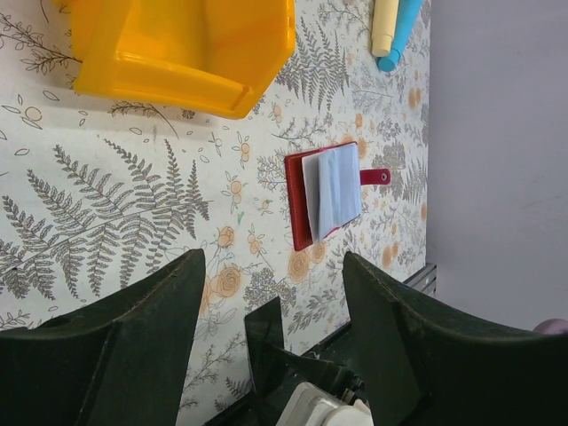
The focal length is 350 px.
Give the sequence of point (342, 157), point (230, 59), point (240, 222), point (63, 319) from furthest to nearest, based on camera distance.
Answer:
point (342, 157), point (240, 222), point (230, 59), point (63, 319)

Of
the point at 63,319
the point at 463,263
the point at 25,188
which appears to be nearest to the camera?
the point at 63,319

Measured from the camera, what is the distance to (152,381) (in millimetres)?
87

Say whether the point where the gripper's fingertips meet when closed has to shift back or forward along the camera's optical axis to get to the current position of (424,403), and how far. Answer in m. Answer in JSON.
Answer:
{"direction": "back", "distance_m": 0.079}

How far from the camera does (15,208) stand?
0.590 ft

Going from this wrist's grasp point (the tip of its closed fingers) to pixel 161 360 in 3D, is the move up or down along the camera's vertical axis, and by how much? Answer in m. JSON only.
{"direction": "down", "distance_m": 0.022}

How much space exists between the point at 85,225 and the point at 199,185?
0.090 m

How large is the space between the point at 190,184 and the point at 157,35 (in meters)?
0.105

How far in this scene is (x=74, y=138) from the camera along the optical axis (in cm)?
20.1

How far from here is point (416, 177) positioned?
2.281 feet

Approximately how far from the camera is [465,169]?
29.65 inches

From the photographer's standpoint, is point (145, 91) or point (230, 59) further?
point (230, 59)

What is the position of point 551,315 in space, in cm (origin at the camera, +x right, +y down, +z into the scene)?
(54.9, 20.0, 68.8)

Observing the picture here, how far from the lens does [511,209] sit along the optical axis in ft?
2.333

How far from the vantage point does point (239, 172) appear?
307 mm

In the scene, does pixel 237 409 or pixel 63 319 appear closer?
pixel 63 319

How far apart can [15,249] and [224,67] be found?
0.179 meters

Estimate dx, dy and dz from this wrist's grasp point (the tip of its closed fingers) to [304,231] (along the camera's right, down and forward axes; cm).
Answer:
(3.2, -0.1, 23.5)

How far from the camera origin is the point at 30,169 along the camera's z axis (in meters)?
0.184

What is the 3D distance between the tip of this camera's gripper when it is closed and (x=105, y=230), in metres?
0.126

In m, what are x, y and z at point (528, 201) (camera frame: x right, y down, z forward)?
(0.506, -0.028, 0.692)

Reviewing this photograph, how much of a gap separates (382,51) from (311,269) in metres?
0.329

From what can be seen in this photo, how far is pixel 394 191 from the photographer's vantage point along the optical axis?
60.5 centimetres

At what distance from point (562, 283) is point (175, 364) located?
0.820 m

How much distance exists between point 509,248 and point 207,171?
0.710m

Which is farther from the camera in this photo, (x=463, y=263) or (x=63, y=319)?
(x=463, y=263)

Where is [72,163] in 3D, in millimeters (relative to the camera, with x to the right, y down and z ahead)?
(-119, -30, 200)
